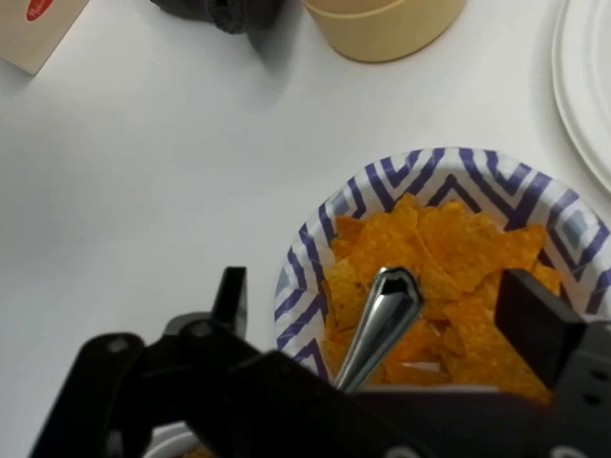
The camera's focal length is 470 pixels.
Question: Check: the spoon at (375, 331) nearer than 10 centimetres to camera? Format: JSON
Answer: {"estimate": false}

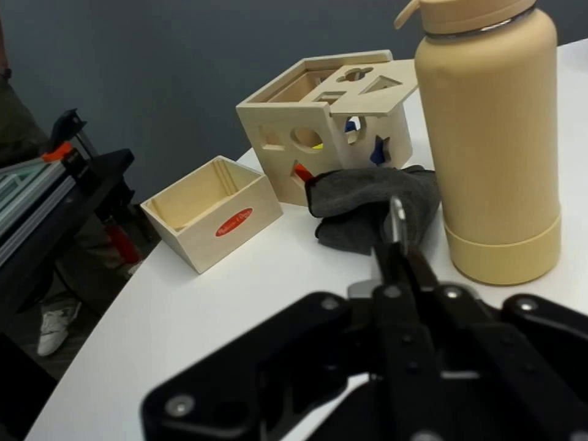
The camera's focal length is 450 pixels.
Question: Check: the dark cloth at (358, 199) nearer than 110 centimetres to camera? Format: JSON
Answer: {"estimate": true}

